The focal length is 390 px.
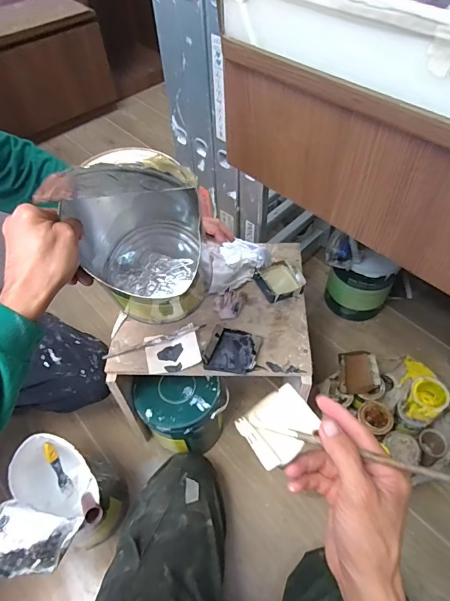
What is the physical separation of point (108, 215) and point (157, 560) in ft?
1.60

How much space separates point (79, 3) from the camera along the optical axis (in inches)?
55.58

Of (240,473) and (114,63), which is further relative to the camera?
(114,63)

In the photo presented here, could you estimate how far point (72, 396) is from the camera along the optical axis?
2.364ft

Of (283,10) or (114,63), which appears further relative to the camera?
(114,63)

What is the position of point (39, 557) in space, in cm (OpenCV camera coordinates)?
(-28.1, 38.9, 59.5)

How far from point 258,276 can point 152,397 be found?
309 mm

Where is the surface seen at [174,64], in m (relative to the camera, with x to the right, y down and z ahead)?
(-0.091, -0.419, 0.700)

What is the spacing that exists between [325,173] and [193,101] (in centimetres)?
39.8

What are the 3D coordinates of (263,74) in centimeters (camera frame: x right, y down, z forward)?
(4.3, -24.6, 42.9)

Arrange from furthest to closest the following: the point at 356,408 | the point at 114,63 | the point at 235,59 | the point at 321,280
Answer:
the point at 114,63 → the point at 321,280 → the point at 356,408 → the point at 235,59

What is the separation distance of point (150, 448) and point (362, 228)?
711 mm

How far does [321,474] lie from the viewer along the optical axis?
0.36 metres

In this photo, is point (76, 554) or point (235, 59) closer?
point (235, 59)

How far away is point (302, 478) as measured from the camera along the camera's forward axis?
352mm

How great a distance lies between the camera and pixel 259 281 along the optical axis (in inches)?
29.49

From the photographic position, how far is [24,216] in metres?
0.38

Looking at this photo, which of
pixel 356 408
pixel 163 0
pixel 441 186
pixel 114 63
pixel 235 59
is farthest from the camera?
pixel 114 63

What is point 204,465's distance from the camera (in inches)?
30.96

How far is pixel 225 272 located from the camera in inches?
29.60

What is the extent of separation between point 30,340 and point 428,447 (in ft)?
2.70

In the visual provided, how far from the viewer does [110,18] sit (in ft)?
5.04

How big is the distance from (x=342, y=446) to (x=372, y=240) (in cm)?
24.5
